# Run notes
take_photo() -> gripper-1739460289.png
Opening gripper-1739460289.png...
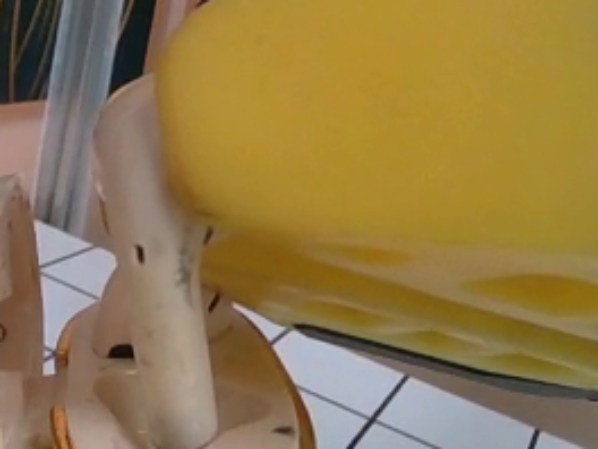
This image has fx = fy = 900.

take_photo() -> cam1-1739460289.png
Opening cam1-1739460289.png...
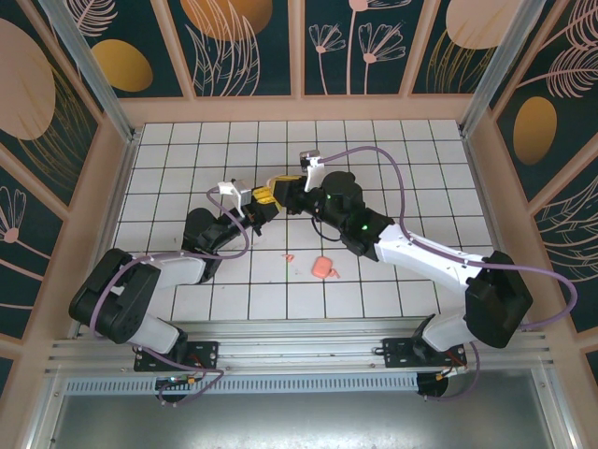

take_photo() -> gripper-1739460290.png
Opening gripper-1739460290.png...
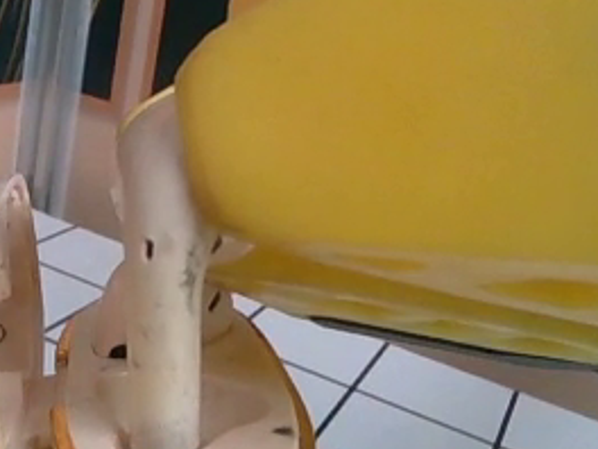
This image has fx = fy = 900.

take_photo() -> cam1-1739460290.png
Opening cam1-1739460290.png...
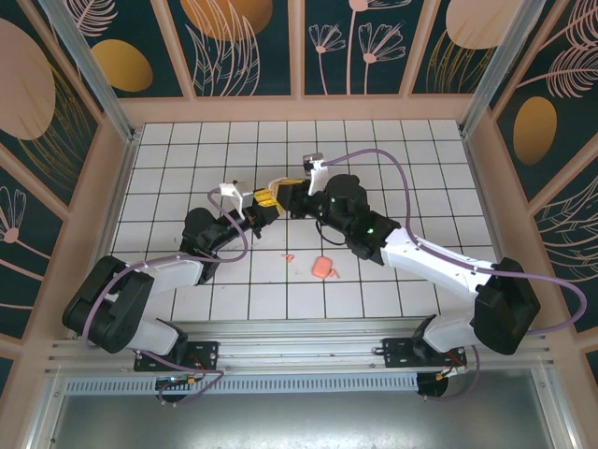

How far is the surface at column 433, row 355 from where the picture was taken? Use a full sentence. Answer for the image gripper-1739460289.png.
The camera is separated from the surface at column 433, row 355 by 10.7 cm.
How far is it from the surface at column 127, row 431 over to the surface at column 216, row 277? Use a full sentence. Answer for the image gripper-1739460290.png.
The actual distance between the surface at column 127, row 431 and the surface at column 216, row 277 is close to 1.9 cm.
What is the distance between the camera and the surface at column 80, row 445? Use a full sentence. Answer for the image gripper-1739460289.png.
In camera coordinates, the surface at column 80, row 445 has a depth of 7.1 cm.
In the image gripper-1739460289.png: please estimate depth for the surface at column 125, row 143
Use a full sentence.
Relative to the camera, the surface at column 125, row 143 sits at a depth of 7.1 cm.
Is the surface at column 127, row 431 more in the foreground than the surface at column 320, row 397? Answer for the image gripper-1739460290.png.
Yes
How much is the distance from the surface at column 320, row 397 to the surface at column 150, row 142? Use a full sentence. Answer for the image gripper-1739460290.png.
The surface at column 320, row 397 and the surface at column 150, row 142 sit about 56.4 cm from each other.
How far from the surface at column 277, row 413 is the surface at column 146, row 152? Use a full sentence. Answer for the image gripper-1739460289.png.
The vector from the surface at column 146, row 152 to the surface at column 277, row 413 has a length of 2.5 cm.
